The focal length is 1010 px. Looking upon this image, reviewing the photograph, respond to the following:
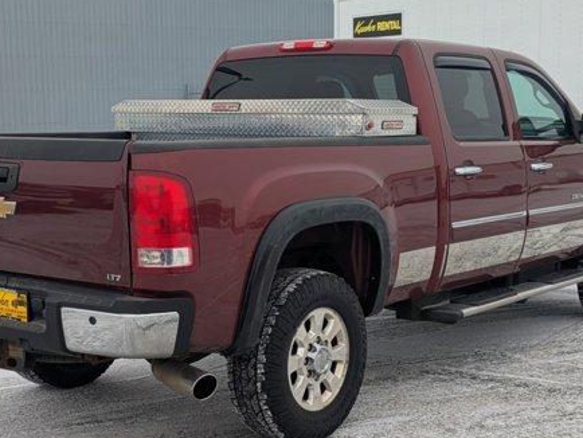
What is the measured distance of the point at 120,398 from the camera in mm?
5556

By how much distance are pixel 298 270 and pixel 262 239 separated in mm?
411

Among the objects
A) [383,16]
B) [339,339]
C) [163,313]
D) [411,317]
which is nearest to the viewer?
[163,313]

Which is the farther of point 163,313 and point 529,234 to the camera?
point 529,234

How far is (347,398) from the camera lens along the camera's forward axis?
4837 millimetres

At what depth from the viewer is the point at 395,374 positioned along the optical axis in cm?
602

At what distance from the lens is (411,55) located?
5.61 metres

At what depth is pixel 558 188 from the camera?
6.45 m

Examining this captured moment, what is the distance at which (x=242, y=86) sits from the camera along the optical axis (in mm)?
6343

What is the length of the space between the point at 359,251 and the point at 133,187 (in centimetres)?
153

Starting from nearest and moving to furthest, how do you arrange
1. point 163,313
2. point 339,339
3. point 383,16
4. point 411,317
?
1. point 163,313
2. point 339,339
3. point 411,317
4. point 383,16

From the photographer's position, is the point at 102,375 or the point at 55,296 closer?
the point at 55,296

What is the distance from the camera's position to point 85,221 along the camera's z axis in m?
4.08

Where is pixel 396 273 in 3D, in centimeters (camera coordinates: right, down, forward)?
(54, 28, 516)

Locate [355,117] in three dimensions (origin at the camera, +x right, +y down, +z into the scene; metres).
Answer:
(0.31, -0.50, 4.98)

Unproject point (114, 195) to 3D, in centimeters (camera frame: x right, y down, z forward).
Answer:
(-70, -9, 398)

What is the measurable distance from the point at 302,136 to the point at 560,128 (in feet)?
7.59

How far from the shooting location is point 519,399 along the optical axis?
5.43m

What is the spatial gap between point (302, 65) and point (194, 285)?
2.39 m

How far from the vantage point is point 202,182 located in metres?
4.05

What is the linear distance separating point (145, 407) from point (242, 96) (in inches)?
81.8

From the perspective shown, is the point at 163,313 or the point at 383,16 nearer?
the point at 163,313

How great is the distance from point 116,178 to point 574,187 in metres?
3.70
